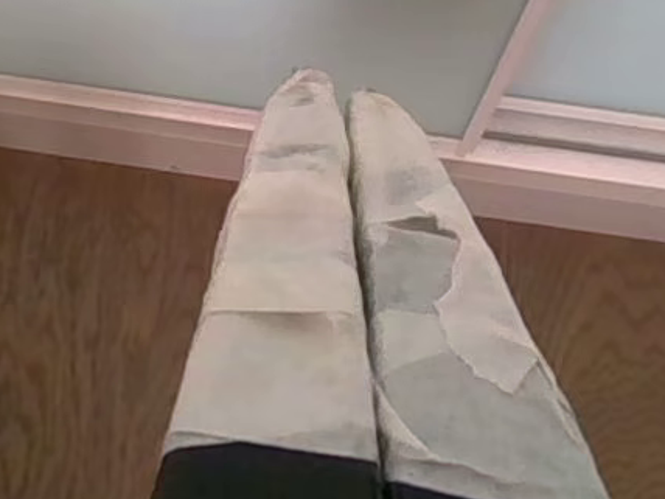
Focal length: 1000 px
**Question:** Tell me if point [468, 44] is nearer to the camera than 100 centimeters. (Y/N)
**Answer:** Y

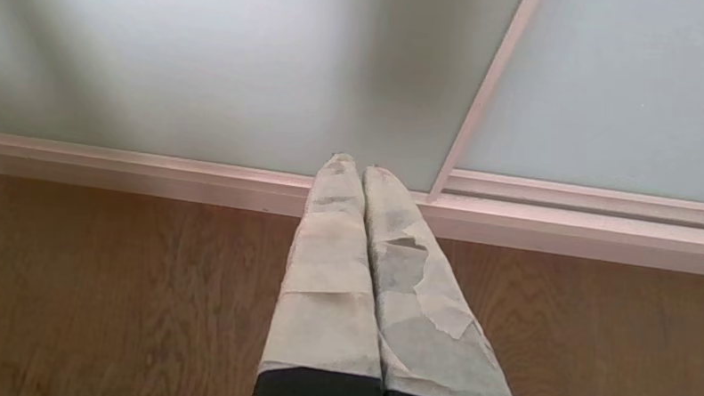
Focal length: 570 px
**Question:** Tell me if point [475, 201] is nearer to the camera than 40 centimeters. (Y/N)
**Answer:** N

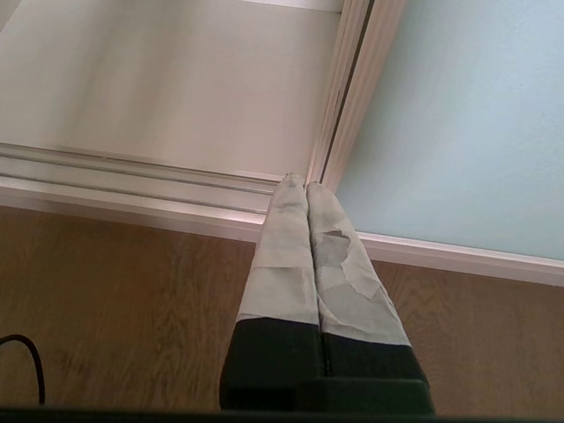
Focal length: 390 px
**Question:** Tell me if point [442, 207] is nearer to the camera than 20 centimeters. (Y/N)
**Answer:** N

